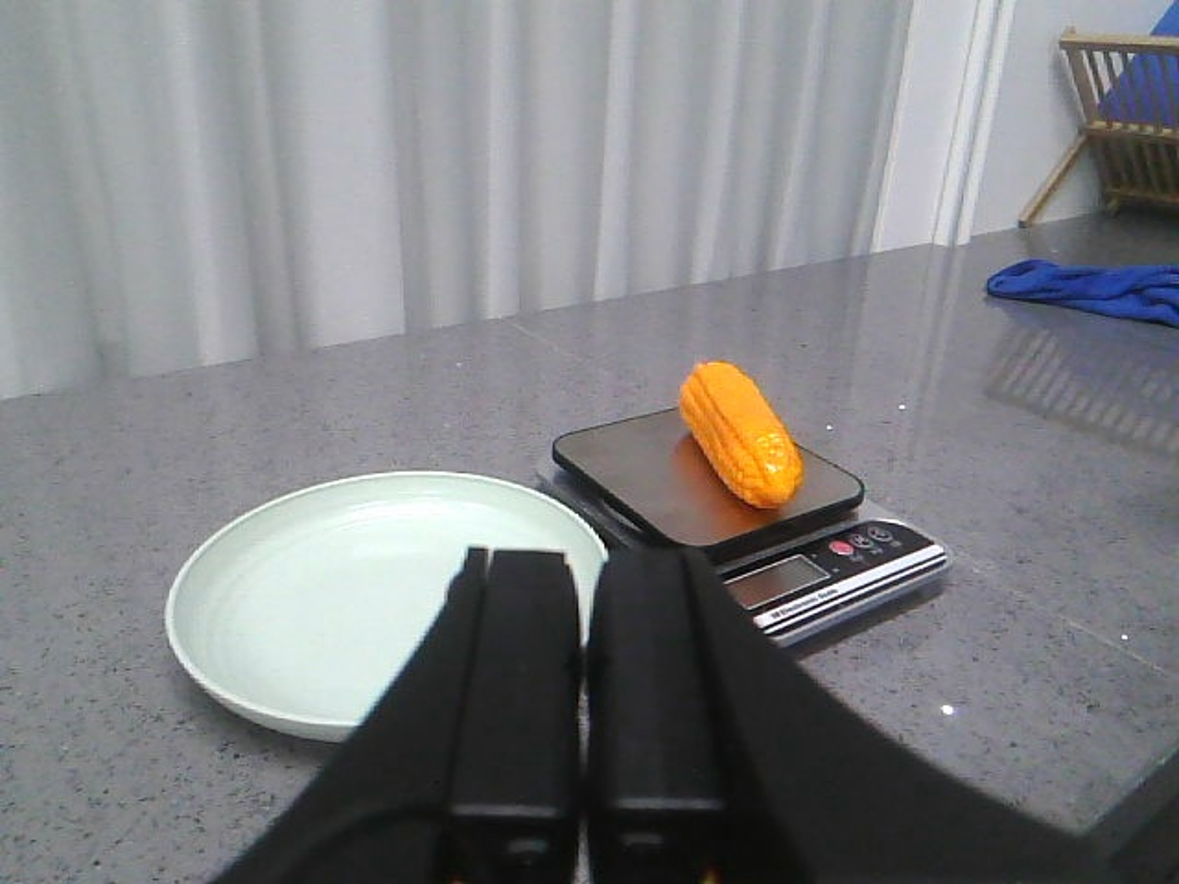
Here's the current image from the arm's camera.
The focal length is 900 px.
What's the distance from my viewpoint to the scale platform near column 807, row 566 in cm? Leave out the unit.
45.1
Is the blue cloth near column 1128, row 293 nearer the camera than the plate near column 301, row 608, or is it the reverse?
plate
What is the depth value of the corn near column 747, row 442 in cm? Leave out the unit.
46.1
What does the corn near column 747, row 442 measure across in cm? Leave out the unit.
4.3
